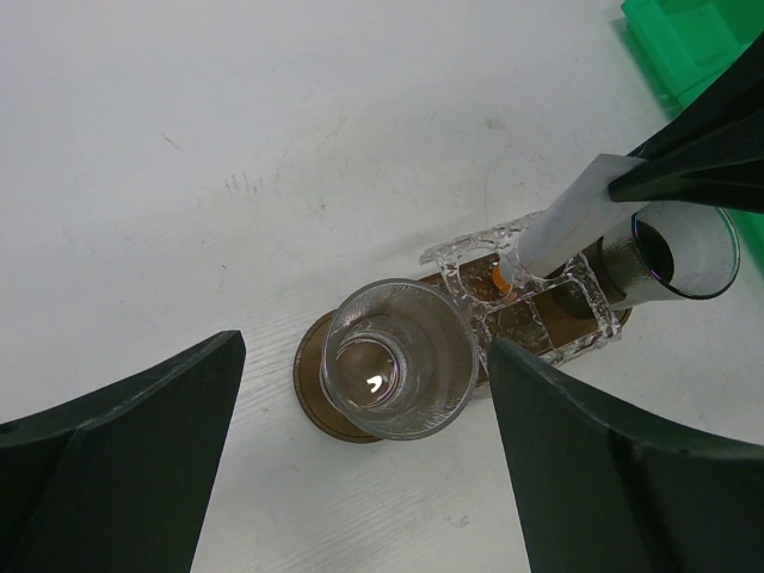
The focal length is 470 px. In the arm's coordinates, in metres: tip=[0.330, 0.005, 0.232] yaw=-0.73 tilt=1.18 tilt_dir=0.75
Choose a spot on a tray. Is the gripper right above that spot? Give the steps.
Tray: pixel (313, 386)
Spot straight below the gripper: (330, 377)
Offset right in the image ≈ -0.003 m
Offset up in the image ≈ 0.003 m
Image right, in the arm's axes = (cos(yaw), sin(yaw)) = (cos(-0.73), sin(-0.73)) = (0.745, -0.667)
Image up, in the arm's axes = (-sin(yaw), cos(yaw)) = (0.667, 0.745)
Move = offset right * image right + offset up * image up = -0.003 * (0.745, -0.667) + 0.003 * (0.667, 0.745) = (0.000, 0.004) m
New position = tip + move = (0.330, 0.005) + (0.000, 0.004) = (0.330, 0.009) m
Distance to move = sqrt(0.000^2 + 0.004^2) = 0.004 m
Lined up (within 0.02 m)? 0.004 < 0.02, so yes
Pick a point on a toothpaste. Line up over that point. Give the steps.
Toothpaste: pixel (571, 221)
Spot straight below the gripper: (330, 377)
Offset right in the image ≈ 0.120 m
Offset up in the image ≈ 0.082 m
Image right, in the arm's axes = (cos(yaw), sin(yaw)) = (cos(-0.73), sin(-0.73)) = (0.745, -0.667)
Image up, in the arm's axes = (-sin(yaw), cos(yaw)) = (0.667, 0.745)
Move = offset right * image right + offset up * image up = 0.120 * (0.745, -0.667) + 0.082 * (0.667, 0.745) = (0.144, -0.019) m
New position = tip + move = (0.330, 0.005) + (0.144, -0.019) = (0.474, -0.014) m
Distance to move = sqrt(0.144^2 + (-0.019)^2) = 0.145 m
Already lined up (within 0.02 m)? 0.145 >= 0.02, so no
